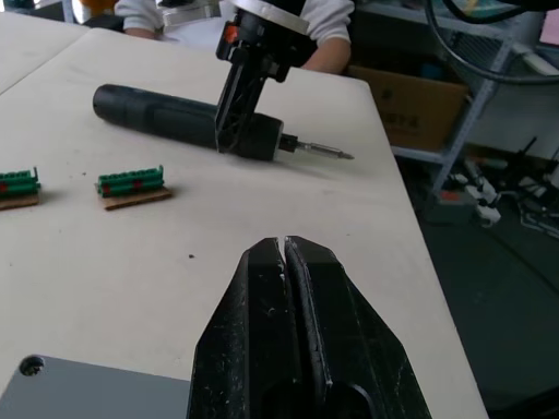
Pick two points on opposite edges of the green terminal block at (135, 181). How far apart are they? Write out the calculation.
Real size ≈ 4.6 cm
Edges: (97, 187), (162, 177)
Size in the image = √((162 - 97)² + (187 - 177)²) = 66 px
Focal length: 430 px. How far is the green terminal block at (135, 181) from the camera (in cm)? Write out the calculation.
Depth = focal length × real size / size in the image = 430 × 4.6 / 66 = 30.0 cm
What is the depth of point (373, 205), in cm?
35.1
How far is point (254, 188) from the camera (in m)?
0.343
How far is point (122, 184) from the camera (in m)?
0.302
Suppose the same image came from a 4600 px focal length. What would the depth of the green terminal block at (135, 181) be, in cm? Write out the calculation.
Depth = focal length × real size / size in the image = 4600 × 4.6 / 66 = 320.6 cm
